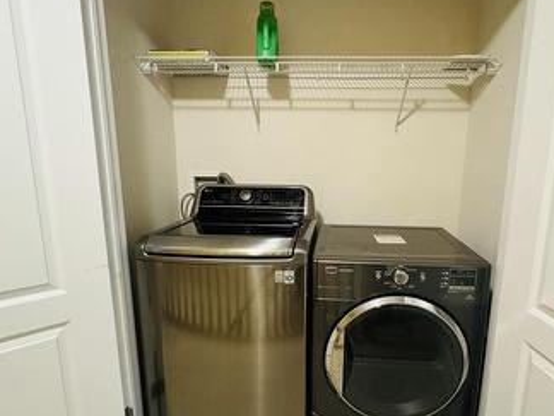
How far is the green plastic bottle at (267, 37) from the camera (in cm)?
164.2
